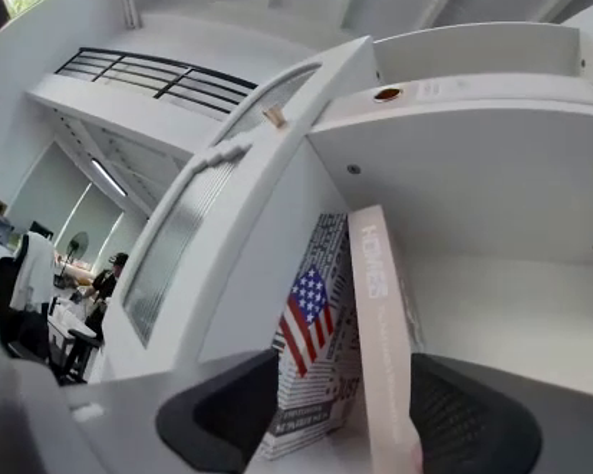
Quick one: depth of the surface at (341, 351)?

about 22.4cm

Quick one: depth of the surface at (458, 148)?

about 14.8cm

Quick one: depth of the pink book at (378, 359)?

about 13.2cm

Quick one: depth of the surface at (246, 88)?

about 254.7cm

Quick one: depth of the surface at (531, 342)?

about 15.8cm

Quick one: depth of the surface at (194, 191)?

about 31.8cm

